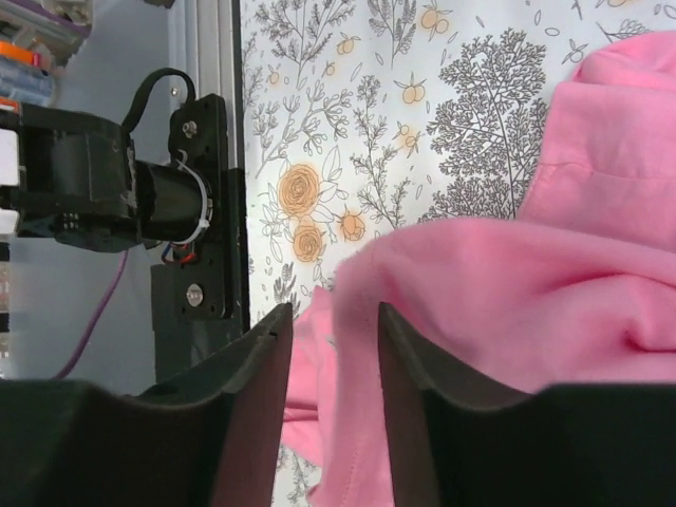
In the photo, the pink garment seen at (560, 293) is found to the right of the gripper.
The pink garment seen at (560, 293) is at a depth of 16 cm.
